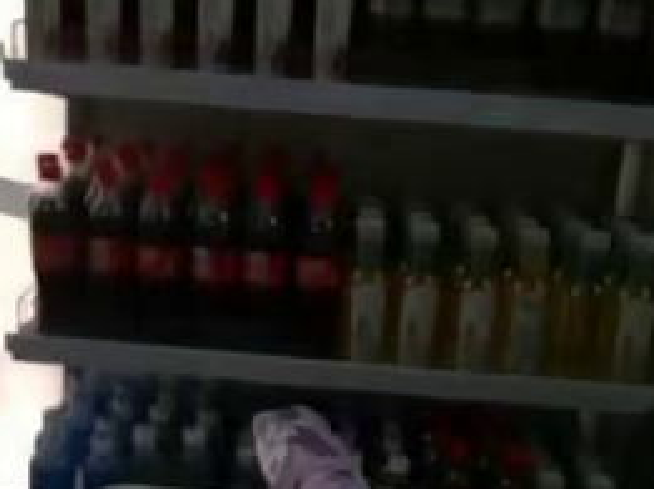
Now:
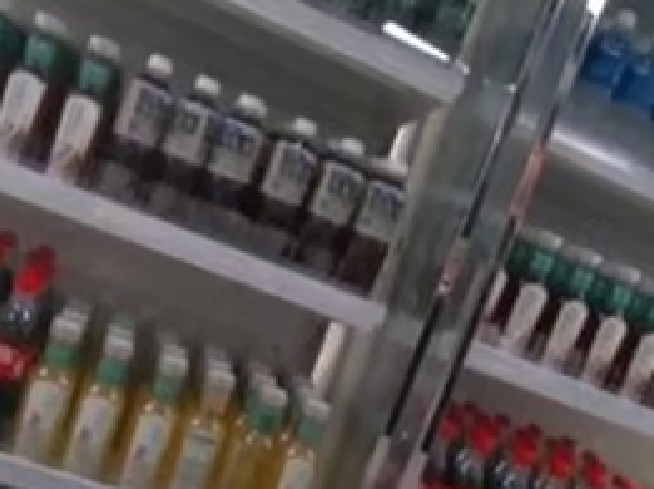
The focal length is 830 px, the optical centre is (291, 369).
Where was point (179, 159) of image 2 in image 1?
[442, 18]
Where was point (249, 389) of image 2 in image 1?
[564, 240]
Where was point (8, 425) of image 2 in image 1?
[339, 333]
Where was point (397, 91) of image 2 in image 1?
out of view
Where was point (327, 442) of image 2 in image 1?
out of view
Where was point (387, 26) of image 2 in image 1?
out of view
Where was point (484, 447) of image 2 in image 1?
out of view
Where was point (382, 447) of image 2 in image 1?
out of view
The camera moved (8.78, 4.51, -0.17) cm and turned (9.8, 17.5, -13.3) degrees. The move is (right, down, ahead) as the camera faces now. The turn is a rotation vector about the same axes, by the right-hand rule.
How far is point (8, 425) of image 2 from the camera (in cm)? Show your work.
Match in image 1: (339, 333)
Lens distortion: small
With the camera's turn undone = (339, 333) rotated by (-9.8, -17.5, 13.3) degrees = (73, 459)
Parallax in x = 73 - 8 = 65 px
Pixels from centre = 73 - 291 = -218 px
Depth = (focal length * move right - pixels from centre * move ahead) / parallax = (830 * 8.78 - (-218) * (-0.17)) / 65 = (7287.4 - 37.06) / 65 = 7250.34 / 65 = 111.5 cm
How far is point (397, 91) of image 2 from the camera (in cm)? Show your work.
Match in image 1: out of view, so can't triangulate
Estimated depth ~ 121.9 cm
